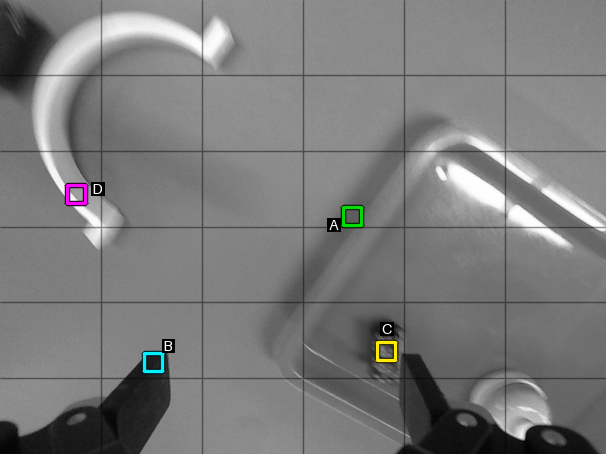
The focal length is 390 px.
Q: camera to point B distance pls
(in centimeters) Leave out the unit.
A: 13.9
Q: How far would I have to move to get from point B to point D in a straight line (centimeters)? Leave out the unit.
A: 22.6
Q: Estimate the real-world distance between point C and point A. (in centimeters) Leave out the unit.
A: 11.9
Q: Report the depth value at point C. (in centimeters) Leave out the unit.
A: 33.5
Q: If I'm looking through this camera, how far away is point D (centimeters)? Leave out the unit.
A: 31.1
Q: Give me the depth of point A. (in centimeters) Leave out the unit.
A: 33.3
